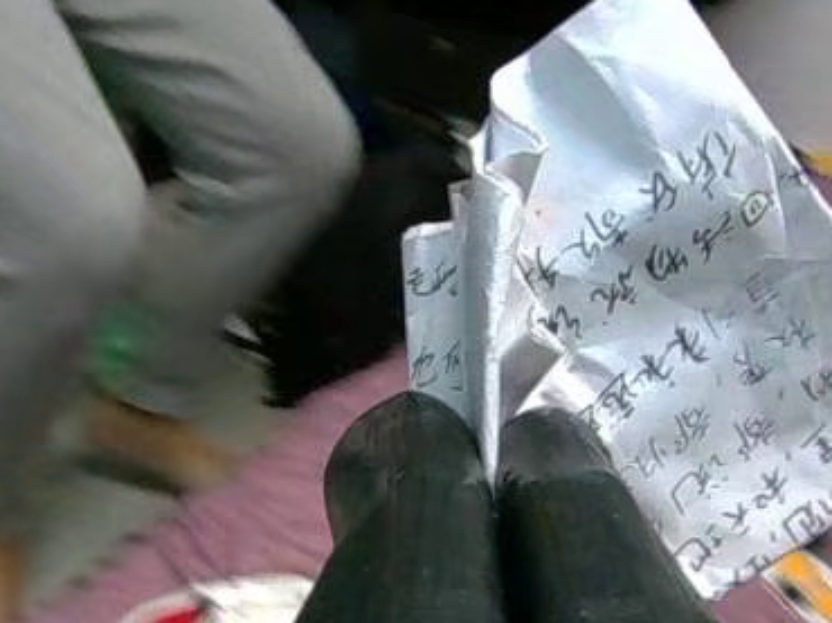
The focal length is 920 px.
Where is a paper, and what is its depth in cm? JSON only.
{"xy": [641, 268], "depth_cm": 11.5}
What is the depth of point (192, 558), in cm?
53.5
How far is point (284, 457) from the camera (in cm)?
62.5
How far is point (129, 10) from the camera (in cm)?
84.5
